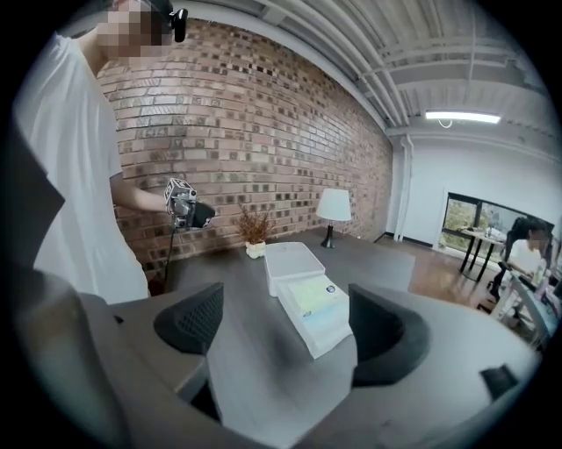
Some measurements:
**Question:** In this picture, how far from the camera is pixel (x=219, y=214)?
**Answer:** 69.0 centimeters

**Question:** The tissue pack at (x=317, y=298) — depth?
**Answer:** 30.6 centimeters

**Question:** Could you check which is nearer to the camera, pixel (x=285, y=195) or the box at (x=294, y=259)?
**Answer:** The box at (x=294, y=259)

